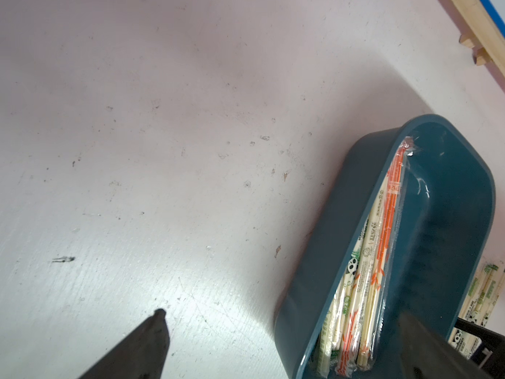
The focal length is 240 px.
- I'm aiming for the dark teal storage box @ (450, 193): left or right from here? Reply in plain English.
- To reach the dark teal storage box @ (450, 193), the hand has to go right.
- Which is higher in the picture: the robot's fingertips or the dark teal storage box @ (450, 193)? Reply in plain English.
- In the picture, the dark teal storage box @ (450, 193) appears higher than the robot's fingertips.
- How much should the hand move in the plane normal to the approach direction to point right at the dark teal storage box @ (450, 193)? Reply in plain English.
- Aligning the claw with the dark teal storage box @ (450, 193) in the gripper's own frame takes 0.19 m to the right and 0.03 m down.
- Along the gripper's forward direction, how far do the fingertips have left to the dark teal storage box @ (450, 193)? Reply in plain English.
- Along the gripper's pointing direction, the dark teal storage box @ (450, 193) lies ahead of the fingertips by 0.17 m.
